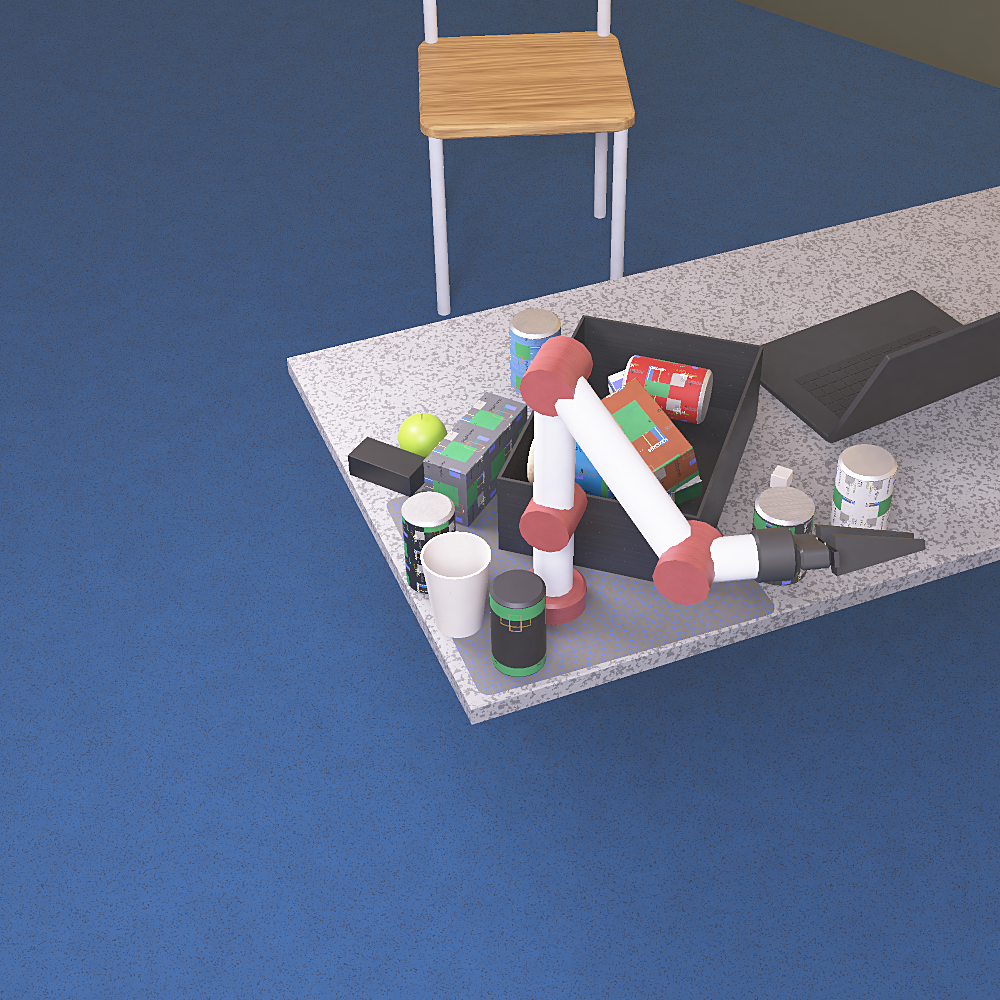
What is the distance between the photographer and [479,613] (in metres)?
2.057

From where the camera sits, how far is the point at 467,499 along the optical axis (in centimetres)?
219.7

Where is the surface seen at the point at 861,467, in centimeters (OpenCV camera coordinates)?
(45.8, -4.1, 213.4)

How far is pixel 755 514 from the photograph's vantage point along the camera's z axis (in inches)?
82.18

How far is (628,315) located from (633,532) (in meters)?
0.596

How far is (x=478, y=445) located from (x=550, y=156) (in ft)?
7.145

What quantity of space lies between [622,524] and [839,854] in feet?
2.588

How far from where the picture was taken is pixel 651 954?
2444 millimetres

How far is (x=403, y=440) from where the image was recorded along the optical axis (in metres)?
2.304

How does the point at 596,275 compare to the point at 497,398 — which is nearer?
the point at 497,398

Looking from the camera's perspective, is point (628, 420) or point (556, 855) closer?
point (628, 420)

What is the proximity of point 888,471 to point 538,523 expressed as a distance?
471 mm

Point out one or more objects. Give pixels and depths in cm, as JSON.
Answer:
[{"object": "block", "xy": [781, 477], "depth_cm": 225.9}]

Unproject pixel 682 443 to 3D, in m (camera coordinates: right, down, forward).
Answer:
(0.229, -0.071, 2.110)

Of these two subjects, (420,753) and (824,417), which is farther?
(420,753)

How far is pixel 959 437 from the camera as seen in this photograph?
235.3cm

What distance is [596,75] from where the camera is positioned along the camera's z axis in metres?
3.564

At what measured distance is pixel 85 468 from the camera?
332.3 centimetres
